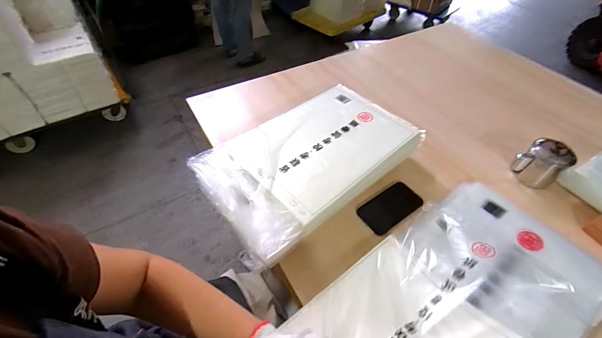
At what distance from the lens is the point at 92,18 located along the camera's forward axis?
2027mm

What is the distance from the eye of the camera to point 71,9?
1750mm

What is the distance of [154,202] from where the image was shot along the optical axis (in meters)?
1.716

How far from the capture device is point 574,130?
840mm

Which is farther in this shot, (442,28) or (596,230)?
(442,28)

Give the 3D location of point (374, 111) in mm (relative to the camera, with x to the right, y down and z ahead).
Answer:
(190, -149, 760)

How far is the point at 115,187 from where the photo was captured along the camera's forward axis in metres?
1.813

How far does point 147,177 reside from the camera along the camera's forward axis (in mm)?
1867

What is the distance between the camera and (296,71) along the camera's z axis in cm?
105.3

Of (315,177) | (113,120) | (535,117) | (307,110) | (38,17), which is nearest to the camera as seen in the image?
(315,177)

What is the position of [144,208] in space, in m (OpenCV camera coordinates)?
(-0.895, 0.228, 1.687)

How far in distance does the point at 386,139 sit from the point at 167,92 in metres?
2.255

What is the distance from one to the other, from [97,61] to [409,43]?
1.600 meters

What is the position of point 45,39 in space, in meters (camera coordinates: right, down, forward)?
(-1.384, -0.701, 1.600)

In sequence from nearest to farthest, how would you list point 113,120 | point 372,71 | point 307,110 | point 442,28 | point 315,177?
point 315,177, point 307,110, point 372,71, point 442,28, point 113,120

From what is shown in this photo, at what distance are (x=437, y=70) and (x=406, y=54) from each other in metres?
0.141

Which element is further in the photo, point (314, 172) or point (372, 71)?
point (372, 71)

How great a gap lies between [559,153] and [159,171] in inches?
75.89

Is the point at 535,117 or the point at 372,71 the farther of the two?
the point at 372,71

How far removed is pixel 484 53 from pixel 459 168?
508 millimetres

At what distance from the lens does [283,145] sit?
26.02 inches

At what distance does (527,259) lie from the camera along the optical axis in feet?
1.865

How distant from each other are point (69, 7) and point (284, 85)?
64.24 inches
